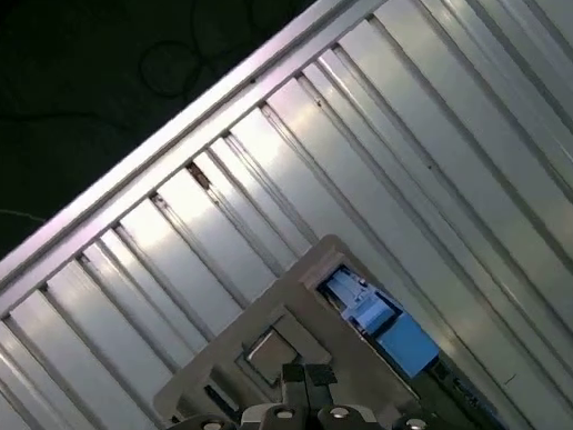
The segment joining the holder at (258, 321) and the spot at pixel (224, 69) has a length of 96.6 centimetres.
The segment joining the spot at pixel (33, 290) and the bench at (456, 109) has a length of 39.2 centimetres.
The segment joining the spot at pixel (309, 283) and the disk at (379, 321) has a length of 13.1 centimetres.
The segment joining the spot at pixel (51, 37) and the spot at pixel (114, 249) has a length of 105.7 centimetres.
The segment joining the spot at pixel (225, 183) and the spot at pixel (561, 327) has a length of 32.0 centimetres.
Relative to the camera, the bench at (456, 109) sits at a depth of 38.4 centimetres.
